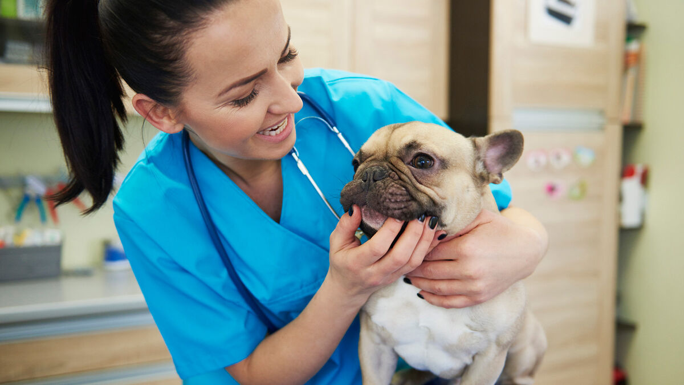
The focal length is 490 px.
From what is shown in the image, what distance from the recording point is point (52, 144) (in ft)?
7.78

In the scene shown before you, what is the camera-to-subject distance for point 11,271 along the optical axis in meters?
2.12

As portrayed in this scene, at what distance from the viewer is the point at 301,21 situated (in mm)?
2355

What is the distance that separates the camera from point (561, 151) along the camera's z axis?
103 inches

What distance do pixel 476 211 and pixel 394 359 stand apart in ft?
1.24

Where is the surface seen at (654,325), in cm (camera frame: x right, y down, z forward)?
(179, 76, 279)

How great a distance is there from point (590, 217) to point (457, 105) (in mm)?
981

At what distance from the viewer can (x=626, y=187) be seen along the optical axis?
2828 mm

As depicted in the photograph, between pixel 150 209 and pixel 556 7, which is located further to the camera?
pixel 556 7

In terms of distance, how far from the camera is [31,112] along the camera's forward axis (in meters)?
2.17

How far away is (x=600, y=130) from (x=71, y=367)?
2.80 meters

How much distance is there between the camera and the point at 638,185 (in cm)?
281

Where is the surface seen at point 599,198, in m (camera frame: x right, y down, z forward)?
(1.46, 0.03, 2.76)

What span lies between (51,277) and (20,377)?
57 cm

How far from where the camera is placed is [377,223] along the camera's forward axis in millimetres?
892

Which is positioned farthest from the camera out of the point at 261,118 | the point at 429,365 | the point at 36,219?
the point at 36,219

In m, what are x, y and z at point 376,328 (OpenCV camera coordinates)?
(0.07, 0.28, 1.02)

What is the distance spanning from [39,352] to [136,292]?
0.38 metres

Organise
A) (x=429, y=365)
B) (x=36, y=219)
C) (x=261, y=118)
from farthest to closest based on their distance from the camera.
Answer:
(x=36, y=219) → (x=429, y=365) → (x=261, y=118)

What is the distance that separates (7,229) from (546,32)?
278cm

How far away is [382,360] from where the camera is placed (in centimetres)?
106

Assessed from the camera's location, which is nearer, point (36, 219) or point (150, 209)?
point (150, 209)

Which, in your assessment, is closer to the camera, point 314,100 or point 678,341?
point 314,100
